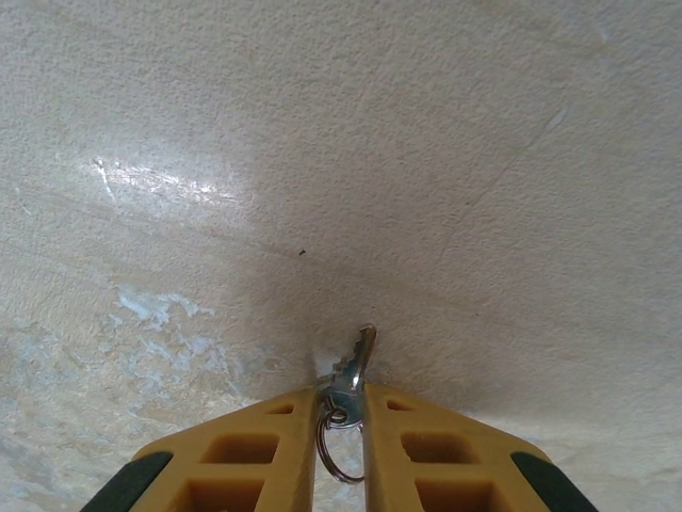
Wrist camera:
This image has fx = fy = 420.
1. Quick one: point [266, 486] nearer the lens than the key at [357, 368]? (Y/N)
Y.
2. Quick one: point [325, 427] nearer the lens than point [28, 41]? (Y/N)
N.
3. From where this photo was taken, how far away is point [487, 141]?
Roughly 6.4cm.
